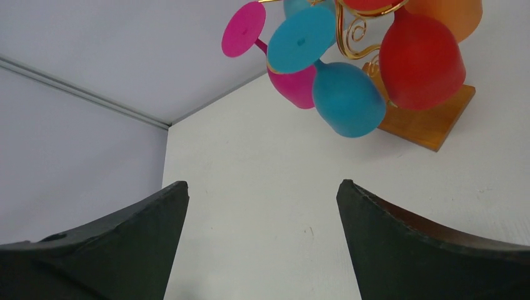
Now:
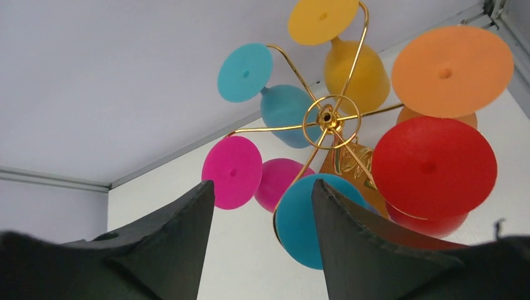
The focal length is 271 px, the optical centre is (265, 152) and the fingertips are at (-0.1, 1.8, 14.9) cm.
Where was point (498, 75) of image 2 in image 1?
out of view
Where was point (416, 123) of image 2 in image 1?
out of view
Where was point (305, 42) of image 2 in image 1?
out of view
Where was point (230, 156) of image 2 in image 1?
[243, 20]
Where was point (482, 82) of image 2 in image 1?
out of view
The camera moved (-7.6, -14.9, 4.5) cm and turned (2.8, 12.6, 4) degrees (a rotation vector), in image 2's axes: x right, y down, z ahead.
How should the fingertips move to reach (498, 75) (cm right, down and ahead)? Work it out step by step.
Same point in image 1: out of view, so can't triangulate
Depth ≈ 18.6 cm
Right of the camera ≈ 16.2 cm
Down from the camera ≈ -5.4 cm
Offset = (right, down, depth) - fingertips = (16.2, -5.4, 18.6) - (-0.1, 1.8, 14.9) = (16.3, -7.2, 3.7) cm
Between the fingers? no
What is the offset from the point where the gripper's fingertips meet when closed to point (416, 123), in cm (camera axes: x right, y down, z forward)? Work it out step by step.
Same point in image 1: out of view, so can't triangulate
Depth ≈ 20.2 cm
Right of the camera = (x - centre x) · depth / focal length = (416 - 265) · 20.2 / 271 = 11.3 cm
Down from the camera = (y - centre y) · depth / focal length = (123 - 152) · 20.2 / 271 = -2.2 cm
Offset = (right, down, depth) - fingertips = (11.3, -2.2, 20.2) - (-0.1, 1.8, 14.9) = (11.4, -4.0, 5.3) cm
Between the fingers? no
